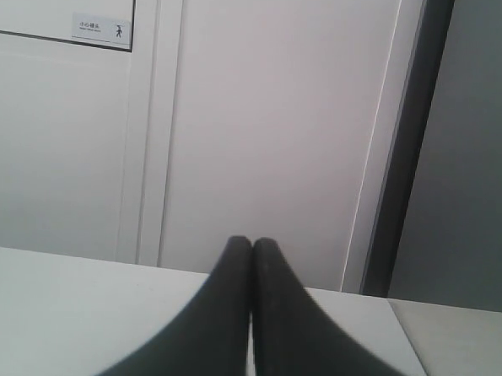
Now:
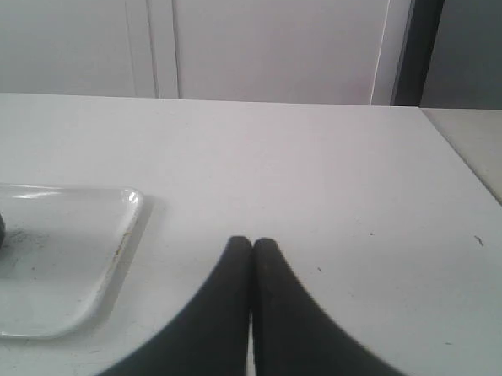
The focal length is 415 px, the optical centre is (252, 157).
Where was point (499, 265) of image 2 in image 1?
out of view
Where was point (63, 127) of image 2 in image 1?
[53, 299]
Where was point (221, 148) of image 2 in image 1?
hidden
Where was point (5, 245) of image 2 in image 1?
out of view
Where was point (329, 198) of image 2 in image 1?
out of view
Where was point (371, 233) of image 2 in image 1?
out of view
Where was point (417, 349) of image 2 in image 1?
out of view
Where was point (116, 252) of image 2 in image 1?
out of view
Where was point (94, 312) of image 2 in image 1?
out of view
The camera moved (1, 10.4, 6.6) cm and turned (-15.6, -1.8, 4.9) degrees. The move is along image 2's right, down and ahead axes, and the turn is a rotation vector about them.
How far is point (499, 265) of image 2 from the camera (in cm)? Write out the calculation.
Match in image 1: out of view, so can't triangulate
Depth by eye ≈ 37.8 cm
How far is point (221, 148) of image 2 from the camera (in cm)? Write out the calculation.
Match in image 1: hidden, so can't triangulate
Depth by eye ≈ 57.1 cm
